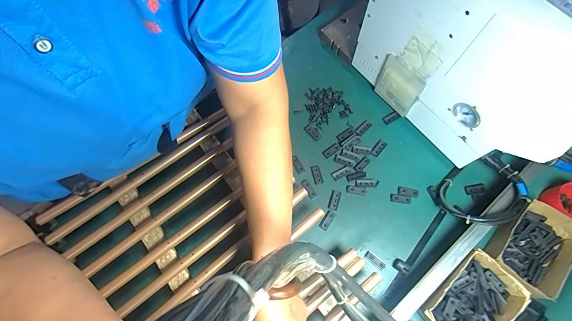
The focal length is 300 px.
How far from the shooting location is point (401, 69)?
521 millimetres

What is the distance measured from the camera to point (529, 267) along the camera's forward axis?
1.649ft

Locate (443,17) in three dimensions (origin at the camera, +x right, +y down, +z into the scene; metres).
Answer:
(0.208, -0.189, 0.394)

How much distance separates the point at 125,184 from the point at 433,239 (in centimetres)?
54.0

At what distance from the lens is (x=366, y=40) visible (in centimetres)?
55.2

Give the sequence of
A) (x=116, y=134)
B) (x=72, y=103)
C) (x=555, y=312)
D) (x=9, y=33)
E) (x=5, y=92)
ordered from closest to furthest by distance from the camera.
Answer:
1. (x=9, y=33)
2. (x=5, y=92)
3. (x=72, y=103)
4. (x=116, y=134)
5. (x=555, y=312)

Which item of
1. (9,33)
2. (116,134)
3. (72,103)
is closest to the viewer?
(9,33)

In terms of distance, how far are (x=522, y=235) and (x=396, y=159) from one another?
9.63 inches

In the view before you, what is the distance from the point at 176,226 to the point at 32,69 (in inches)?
15.06

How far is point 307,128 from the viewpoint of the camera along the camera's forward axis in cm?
60.5

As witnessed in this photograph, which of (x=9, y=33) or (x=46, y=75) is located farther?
(x=46, y=75)

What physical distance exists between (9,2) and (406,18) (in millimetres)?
456

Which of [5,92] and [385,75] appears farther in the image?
[385,75]

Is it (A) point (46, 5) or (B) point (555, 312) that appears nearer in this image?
(A) point (46, 5)

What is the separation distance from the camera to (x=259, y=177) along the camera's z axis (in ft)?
1.195

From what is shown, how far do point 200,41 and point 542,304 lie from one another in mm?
646

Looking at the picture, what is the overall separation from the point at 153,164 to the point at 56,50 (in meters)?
0.312

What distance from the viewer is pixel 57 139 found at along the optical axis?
27.1 cm

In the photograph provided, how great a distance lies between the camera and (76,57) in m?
0.230

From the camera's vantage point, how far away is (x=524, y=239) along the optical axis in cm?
52.0

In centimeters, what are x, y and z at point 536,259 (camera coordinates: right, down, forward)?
(42.6, 16.9, 50.9)

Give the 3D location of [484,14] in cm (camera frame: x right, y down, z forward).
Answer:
(23.4, -17.3, 35.3)

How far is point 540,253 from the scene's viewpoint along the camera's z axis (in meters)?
0.509
